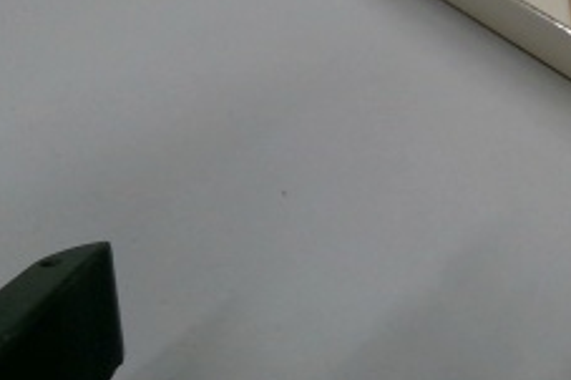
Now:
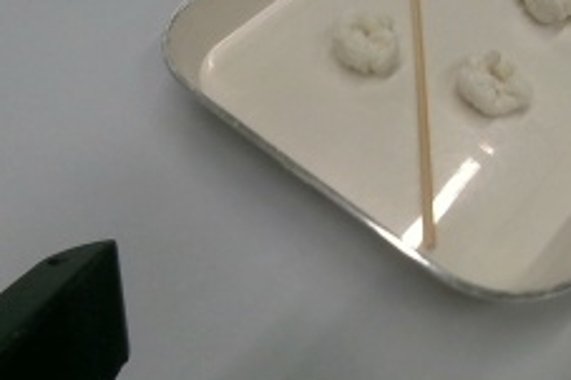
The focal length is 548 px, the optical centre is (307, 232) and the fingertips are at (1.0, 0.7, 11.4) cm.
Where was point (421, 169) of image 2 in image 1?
[570, 0]
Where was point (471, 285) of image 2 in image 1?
out of view
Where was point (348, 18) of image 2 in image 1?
out of view
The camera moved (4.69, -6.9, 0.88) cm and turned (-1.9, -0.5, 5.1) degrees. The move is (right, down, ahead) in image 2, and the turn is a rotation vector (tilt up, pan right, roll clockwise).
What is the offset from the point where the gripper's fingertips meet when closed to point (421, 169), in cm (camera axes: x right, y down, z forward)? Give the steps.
In image 1: (570, 0)
Lens distortion: small
Without the rotation = (570, 0) rotated by (1.9, 0.5, -5.1) degrees = (557, -46)
Parallax in y = -46 - 169 = -215 px
Pixels from centre = -46 - 232 = -278 px
Depth = (focal length * move down - pixels from centre * move ahead) / parallax = (548 * (-6.9) - (-278) * 0.88) / (-215) = (-3781.2 - (-244.64)) / (-215) = -3536.56 / (-215) = 16.4 cm
Right of the camera = (x - centre x) * depth / focal length = (421 - 307) * 16.4 / 548 = 3.4 cm
Down from the camera = (y - centre y) * depth / focal length = (169 - 232) * 16.4 / 548 = -1.9 cm
From the fingertips = (right, down, depth) - fingertips = (3.4, -1.9, 16.4) - (1.0, 0.7, 11.4) = (2.4, -2.6, 5.0) cm
Is that point where the fingertips would close? no
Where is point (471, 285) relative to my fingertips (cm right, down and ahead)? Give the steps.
In image 1: out of view, so can't triangulate
Depth by eye: about 13.2 cm
Right of the camera = (x - centre x) * depth / focal length = (471 - 307) * 13.2 / 548 = 4.0 cm
Down from the camera = (y - centre y) * depth / focal length = (285 - 232) * 13.2 / 548 = 1.3 cm
From the fingertips = (right, down, depth) - fingertips = (4.0, 1.3, 13.2) - (1.0, 0.7, 11.4) = (3.0, 0.6, 1.8) cm
Is that point where the fingertips would close? no
